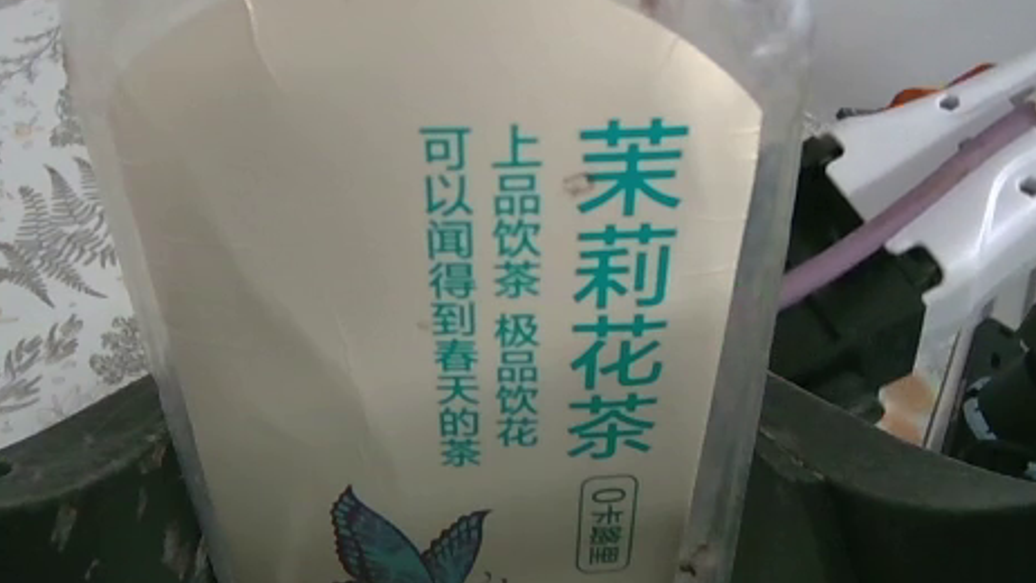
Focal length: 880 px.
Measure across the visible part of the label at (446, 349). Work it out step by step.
Actual size ≈ 4.4 cm
Edge pixels: (153, 349), (718, 349)
Size in the image = 718 - 153 = 565 px
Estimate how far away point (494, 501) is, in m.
0.070
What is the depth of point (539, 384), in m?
0.065
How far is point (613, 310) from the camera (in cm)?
6.3
